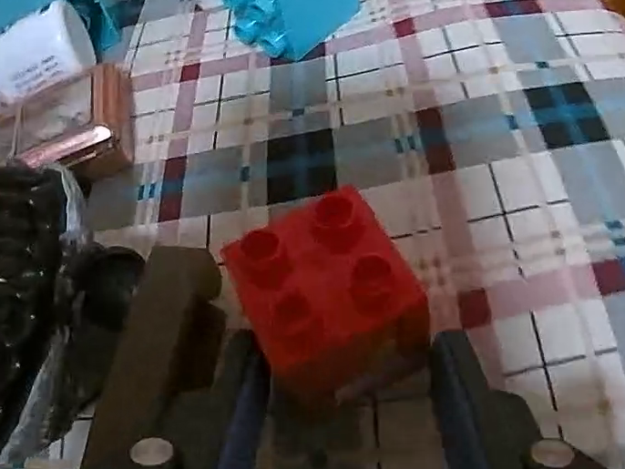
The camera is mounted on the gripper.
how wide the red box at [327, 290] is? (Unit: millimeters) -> 31 millimeters
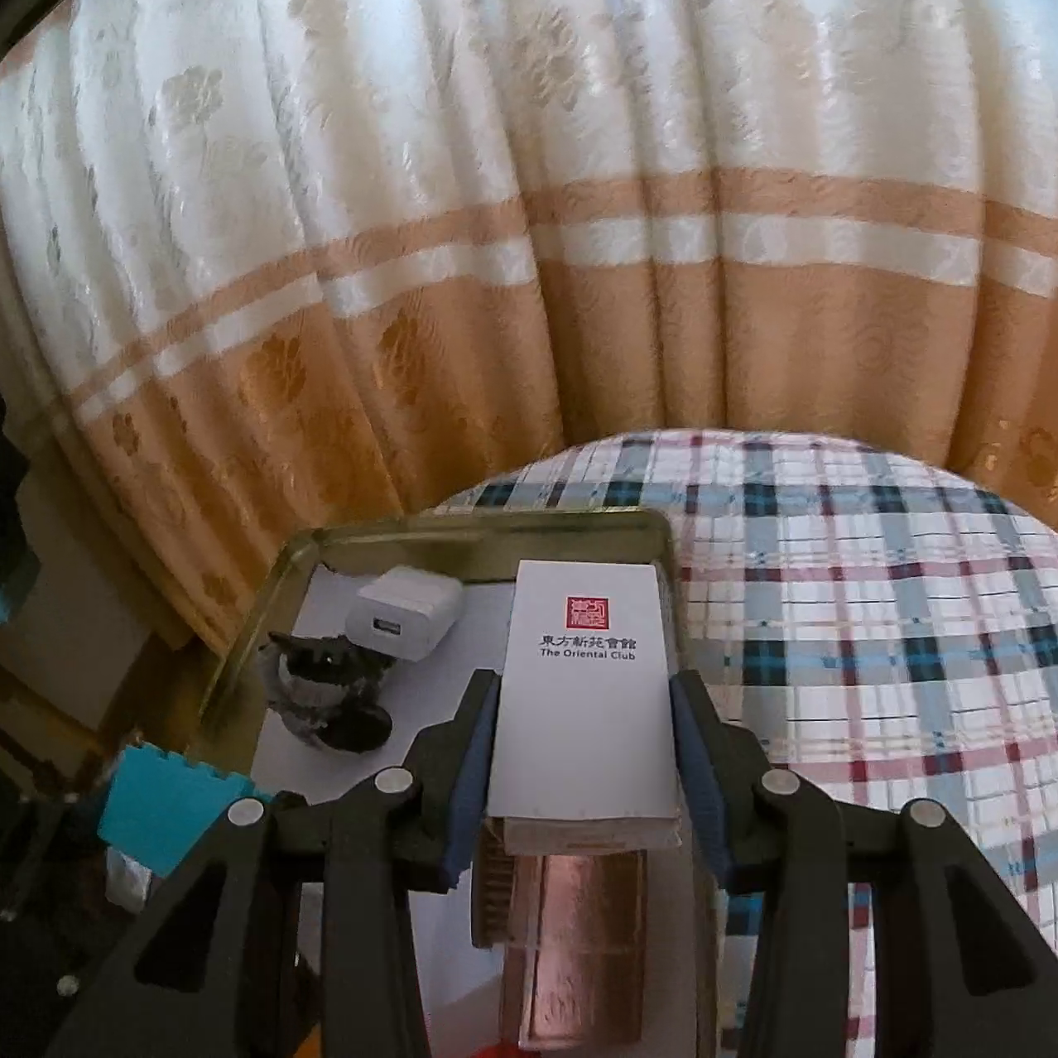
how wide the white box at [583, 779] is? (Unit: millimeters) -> 38 millimeters
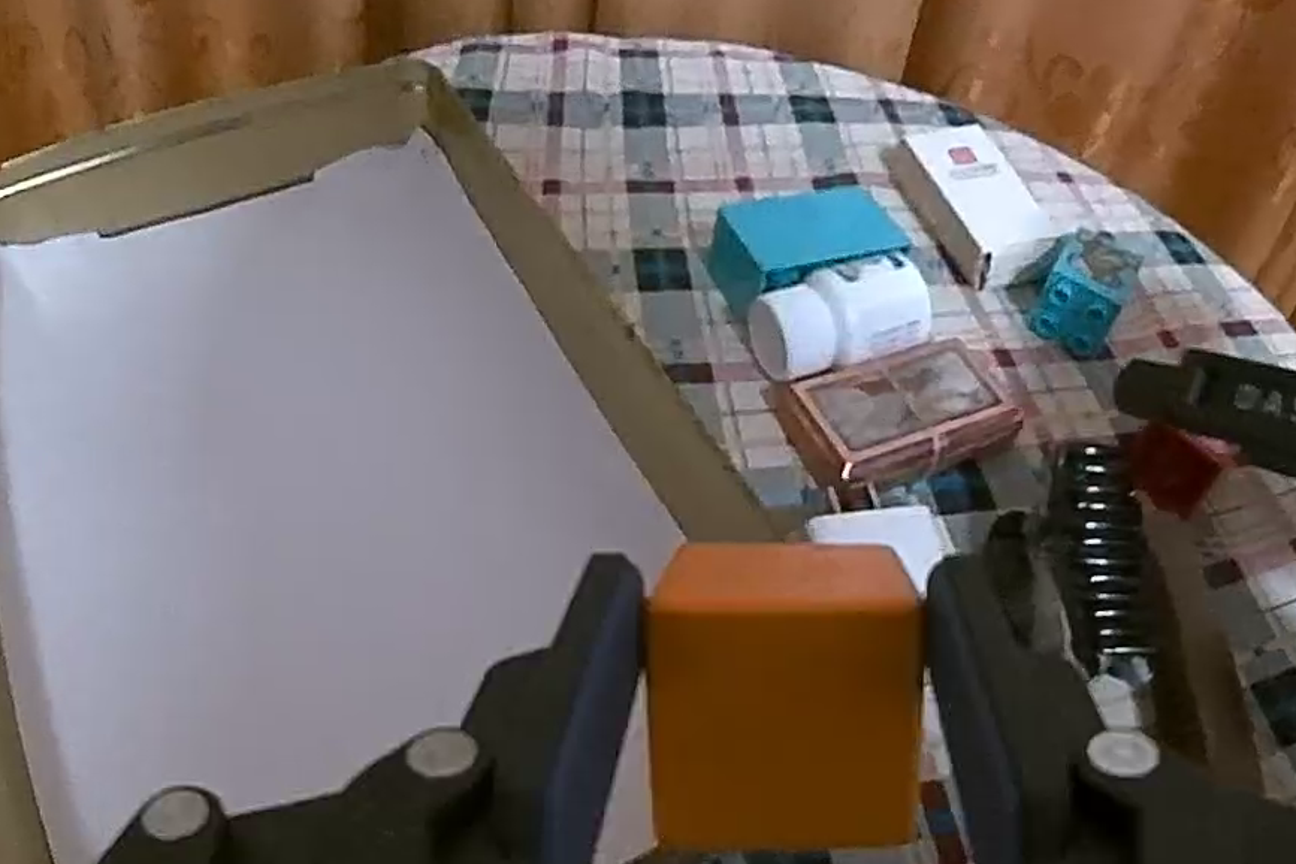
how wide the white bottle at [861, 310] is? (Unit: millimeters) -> 33 millimeters
